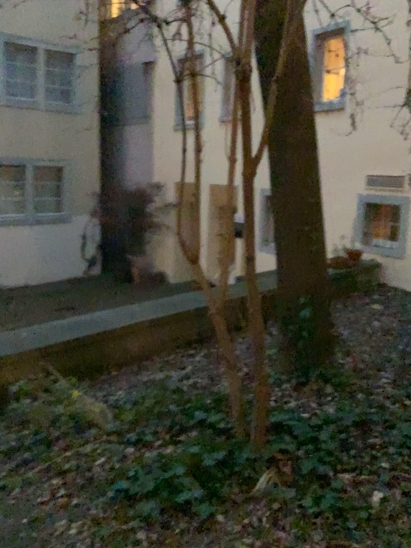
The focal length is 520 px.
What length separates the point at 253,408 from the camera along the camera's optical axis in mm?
2672

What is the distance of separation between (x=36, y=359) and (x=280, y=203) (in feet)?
6.77

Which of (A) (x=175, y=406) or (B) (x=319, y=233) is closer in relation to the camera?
(A) (x=175, y=406)

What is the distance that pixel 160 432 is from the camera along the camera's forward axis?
2.92m

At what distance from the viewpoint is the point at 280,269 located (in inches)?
140

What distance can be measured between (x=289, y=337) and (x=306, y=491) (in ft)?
4.36

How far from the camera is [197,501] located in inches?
92.7

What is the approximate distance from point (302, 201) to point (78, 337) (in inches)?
79.0

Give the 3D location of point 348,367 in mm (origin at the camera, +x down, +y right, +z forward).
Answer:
(568, 873, 3205)

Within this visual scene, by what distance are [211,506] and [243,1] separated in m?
2.07

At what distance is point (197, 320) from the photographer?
4.80 meters

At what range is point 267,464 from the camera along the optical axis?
2.54 metres

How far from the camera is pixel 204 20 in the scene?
2473 mm

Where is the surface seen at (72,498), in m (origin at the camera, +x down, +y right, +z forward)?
(1.04, -0.61, 2.47)

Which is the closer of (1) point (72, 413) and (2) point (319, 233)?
(1) point (72, 413)

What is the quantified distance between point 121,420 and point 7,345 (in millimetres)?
1209

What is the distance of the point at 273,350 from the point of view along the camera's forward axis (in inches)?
140

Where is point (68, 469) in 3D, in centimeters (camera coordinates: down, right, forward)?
(100, -70, 272)

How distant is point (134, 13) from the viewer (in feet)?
9.73

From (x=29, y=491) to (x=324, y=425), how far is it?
1.52 m
